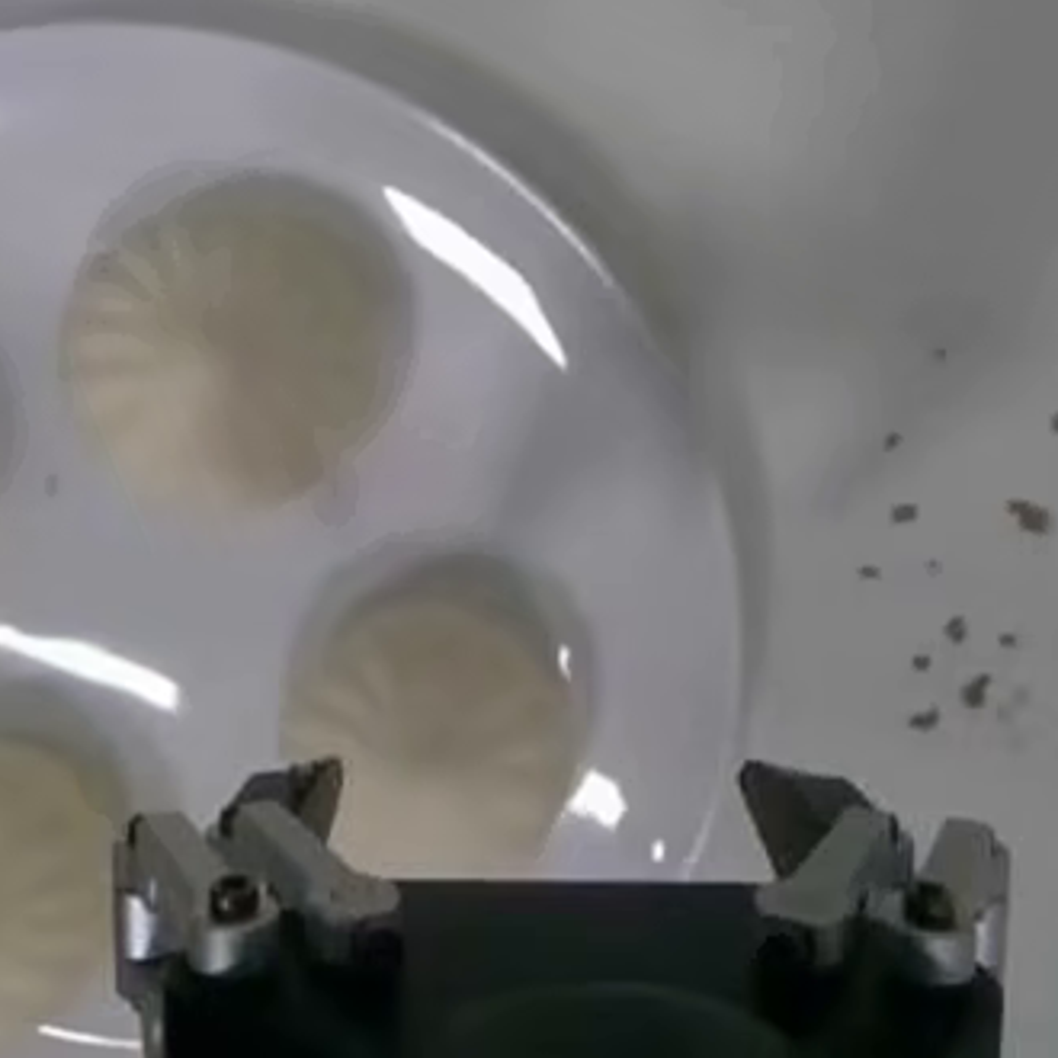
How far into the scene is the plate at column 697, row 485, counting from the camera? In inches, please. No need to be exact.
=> 11 inches
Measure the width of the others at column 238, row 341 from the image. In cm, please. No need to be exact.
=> 9 centimetres
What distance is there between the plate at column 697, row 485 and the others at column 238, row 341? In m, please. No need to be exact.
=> 0.13 metres
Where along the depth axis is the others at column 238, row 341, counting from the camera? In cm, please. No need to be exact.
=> 27 centimetres
